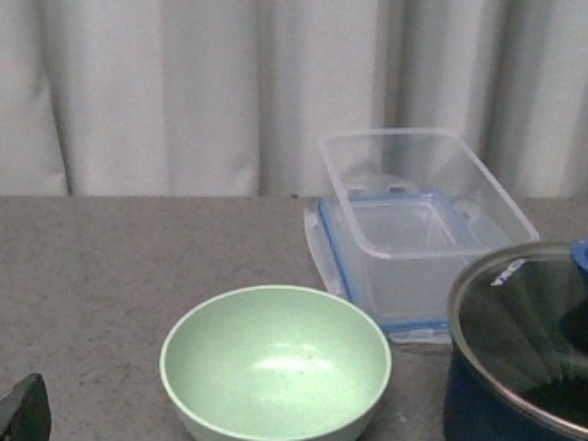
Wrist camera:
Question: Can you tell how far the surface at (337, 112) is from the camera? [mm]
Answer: About 656 millimeters.

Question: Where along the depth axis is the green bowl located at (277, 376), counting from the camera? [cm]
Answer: About 45.9 centimeters.

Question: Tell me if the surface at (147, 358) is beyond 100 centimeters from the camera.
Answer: No.

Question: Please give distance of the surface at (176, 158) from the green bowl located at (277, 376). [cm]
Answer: About 28.3 centimeters.

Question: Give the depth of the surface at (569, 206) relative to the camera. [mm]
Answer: About 700 millimeters.

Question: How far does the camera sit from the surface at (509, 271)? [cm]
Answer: About 40.3 centimeters.

